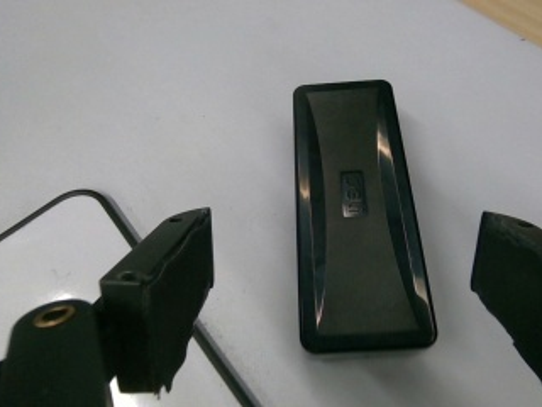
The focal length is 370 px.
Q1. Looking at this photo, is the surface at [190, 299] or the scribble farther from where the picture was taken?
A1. I can't find the scribble in this picture.

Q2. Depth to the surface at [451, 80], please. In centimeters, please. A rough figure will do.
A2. roughly 20 cm

